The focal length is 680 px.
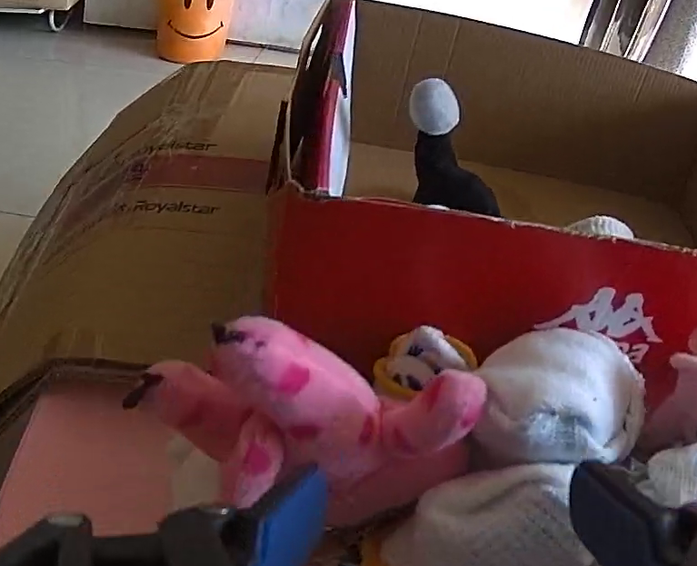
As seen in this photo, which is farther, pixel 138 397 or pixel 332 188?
pixel 332 188

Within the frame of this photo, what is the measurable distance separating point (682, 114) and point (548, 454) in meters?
0.359

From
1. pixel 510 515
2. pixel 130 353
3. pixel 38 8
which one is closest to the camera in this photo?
pixel 510 515

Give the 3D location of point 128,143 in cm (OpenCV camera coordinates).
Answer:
(-18.4, -11.5, 53.3)

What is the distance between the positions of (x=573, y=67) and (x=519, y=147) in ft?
0.251

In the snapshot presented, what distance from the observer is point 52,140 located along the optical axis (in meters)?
1.076

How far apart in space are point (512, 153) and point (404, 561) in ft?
1.119

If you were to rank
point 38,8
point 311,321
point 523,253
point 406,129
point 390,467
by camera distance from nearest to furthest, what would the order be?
point 390,467 → point 523,253 → point 311,321 → point 406,129 → point 38,8

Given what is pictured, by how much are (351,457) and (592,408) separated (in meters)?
0.088

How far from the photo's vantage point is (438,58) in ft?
1.489

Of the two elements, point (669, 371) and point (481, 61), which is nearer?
point (669, 371)

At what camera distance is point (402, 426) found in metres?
0.225

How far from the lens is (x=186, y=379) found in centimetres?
22.4

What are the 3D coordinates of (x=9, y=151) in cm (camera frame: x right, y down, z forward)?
(-58.0, -22.4, 103.2)

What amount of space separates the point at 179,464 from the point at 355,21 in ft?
1.010

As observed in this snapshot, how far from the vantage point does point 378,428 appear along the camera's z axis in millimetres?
238

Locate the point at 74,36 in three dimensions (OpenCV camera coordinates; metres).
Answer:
(-0.674, -0.588, 1.465)

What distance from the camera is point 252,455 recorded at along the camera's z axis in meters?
0.219

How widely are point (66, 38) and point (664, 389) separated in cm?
155.1

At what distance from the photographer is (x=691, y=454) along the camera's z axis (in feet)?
0.736

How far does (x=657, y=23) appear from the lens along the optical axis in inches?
58.00

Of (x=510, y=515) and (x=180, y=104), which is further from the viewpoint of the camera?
(x=180, y=104)

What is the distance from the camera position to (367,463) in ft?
0.774
